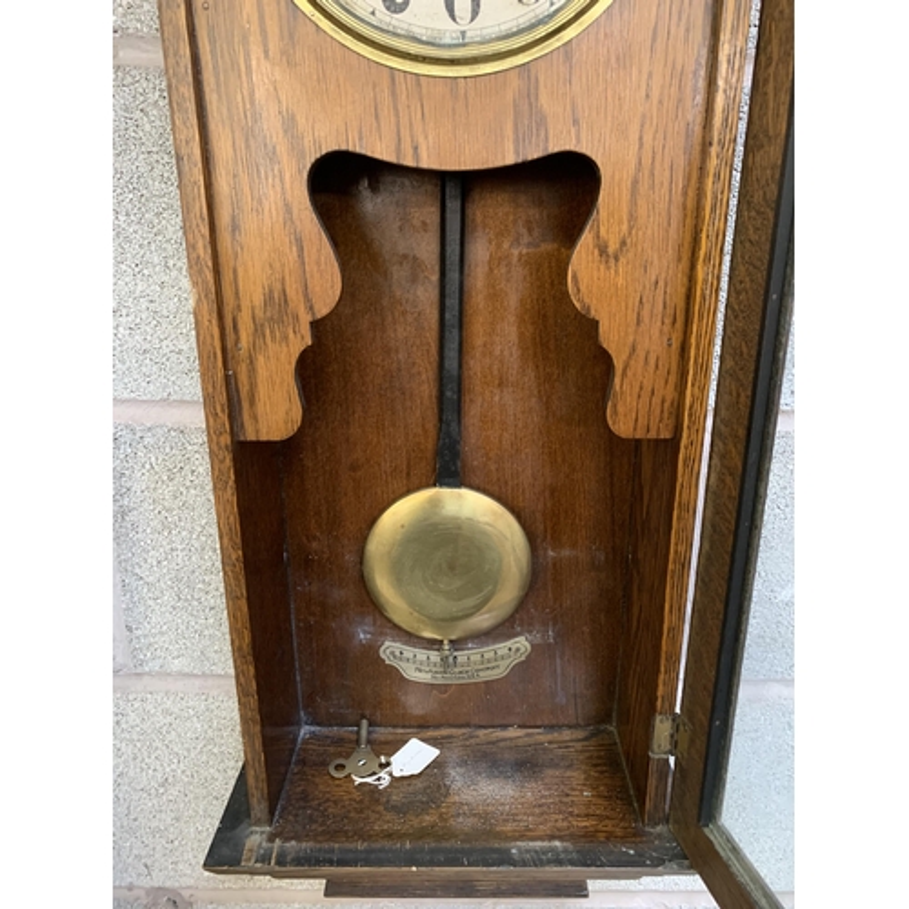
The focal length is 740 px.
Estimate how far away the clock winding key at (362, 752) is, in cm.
72.1
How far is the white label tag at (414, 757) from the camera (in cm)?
72.9
